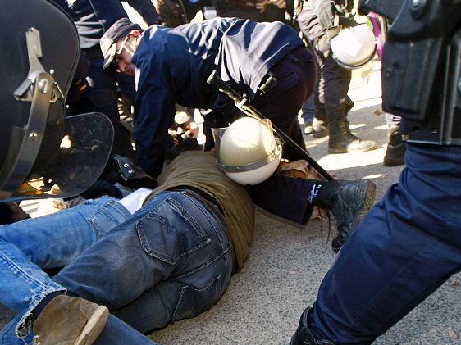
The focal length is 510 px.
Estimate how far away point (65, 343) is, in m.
1.25
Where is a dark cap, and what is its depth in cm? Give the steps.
Position in the image: (114, 38)
Edges: (103, 69), (127, 19)
Apparent size = sqrt((127 - 103)^2 + (69 - 19)^2) = 55 px
Real size ≈ 23.5 cm
Distance from the camera = focal length * real size / apparent size = 510 * 23.5 / 55 = 217.9 cm
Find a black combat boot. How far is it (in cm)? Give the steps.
Position in the image: (345, 139)
Edges: (329, 130), (369, 150)
Apparent size = sqrt((369 - 329)^2 + (150 - 130)^2) = 45 px
Real size ≈ 22.8 cm
Distance from the camera = focal length * real size / apparent size = 510 * 22.8 / 45 = 258.4 cm
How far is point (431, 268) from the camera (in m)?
1.01
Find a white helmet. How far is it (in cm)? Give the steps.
Position in the image: (247, 151)
Edges: (230, 124), (266, 179)
Apparent size = sqrt((266 - 230)^2 + (179 - 124)^2) = 66 px
Real size ≈ 23.5 cm
Distance from the camera = focal length * real size / apparent size = 510 * 23.5 / 66 = 181.6 cm
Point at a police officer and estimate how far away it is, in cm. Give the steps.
Position in the image: (253, 77)
Edges: (118, 20), (369, 205)
Apparent size = sqrt((369 - 118)^2 + (205 - 20)^2) = 312 px
Real size ≈ 125.6 cm
Distance from the camera = focal length * real size / apparent size = 510 * 125.6 / 312 = 205.3 cm
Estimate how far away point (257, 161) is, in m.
1.81
